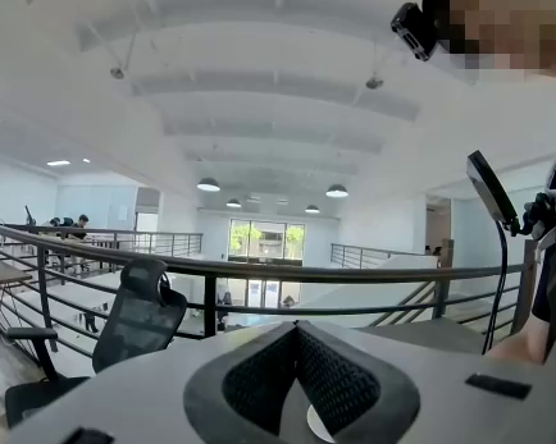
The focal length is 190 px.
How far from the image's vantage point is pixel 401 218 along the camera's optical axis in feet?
13.30

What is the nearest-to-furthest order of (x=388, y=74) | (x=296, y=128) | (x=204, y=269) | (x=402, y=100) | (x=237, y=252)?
1. (x=204, y=269)
2. (x=388, y=74)
3. (x=402, y=100)
4. (x=296, y=128)
5. (x=237, y=252)

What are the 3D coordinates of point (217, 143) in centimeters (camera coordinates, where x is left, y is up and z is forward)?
(175.5, 222.4, 526.8)

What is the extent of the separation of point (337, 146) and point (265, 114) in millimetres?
1956

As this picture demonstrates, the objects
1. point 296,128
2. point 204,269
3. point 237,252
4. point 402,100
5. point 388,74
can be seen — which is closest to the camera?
point 204,269

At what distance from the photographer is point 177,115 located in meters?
4.16

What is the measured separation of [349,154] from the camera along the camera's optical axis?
5089 mm

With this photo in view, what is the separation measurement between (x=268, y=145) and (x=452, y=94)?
172.39 inches

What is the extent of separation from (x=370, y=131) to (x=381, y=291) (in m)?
3.57

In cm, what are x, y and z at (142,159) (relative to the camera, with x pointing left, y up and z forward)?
(319.3, 147.1, 403.8)

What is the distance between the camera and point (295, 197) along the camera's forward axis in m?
7.86

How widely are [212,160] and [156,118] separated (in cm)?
210.0

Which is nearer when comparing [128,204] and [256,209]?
[128,204]

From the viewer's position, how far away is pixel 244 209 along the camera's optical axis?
7440 millimetres

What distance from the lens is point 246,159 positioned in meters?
5.88

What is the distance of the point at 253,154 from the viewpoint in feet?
18.84

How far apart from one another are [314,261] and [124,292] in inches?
279.18

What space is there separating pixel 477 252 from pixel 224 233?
7.87m

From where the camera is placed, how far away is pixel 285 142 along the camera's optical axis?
4.98 metres

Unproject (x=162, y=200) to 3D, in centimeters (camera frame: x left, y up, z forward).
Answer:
(329.0, 62.0, 513.6)

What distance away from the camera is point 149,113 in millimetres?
3809

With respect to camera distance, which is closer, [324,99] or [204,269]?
[204,269]

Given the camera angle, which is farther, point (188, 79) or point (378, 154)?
point (378, 154)
